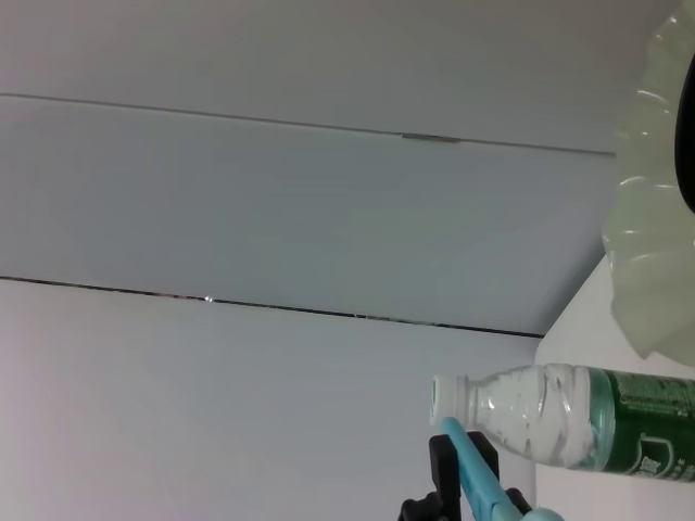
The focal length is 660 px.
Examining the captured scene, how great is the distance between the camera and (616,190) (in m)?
0.48

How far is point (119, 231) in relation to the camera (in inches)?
29.63

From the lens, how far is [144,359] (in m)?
0.86

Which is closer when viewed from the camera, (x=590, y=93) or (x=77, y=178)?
(x=590, y=93)

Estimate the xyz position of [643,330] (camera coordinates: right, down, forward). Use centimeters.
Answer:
(17.7, 4.2, 40.7)

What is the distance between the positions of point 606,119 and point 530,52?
0.09m

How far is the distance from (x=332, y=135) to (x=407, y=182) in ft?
0.29

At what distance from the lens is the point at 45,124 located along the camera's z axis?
58.8 centimetres

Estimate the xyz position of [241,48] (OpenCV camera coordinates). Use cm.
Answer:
(-8.2, -15.5, 48.0)

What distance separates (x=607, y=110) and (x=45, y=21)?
16.38 inches

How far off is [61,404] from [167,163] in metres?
0.40

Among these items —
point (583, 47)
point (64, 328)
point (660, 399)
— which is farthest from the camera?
point (64, 328)

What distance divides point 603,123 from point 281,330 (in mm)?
514

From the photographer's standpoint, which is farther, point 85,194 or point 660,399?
point 85,194

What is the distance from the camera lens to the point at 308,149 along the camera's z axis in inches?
22.62

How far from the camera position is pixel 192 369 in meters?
0.86

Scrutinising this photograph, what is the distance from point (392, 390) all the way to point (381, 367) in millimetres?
33

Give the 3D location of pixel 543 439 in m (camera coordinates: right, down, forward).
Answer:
(0.105, 0.099, 0.369)

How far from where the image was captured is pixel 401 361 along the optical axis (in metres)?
0.87

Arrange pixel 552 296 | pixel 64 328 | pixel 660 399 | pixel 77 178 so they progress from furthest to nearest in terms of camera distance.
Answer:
pixel 64 328 > pixel 552 296 > pixel 77 178 > pixel 660 399

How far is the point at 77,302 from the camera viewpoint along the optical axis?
0.89 m

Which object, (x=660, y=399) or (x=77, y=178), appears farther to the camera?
(x=77, y=178)

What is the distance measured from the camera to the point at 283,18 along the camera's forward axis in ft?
1.48
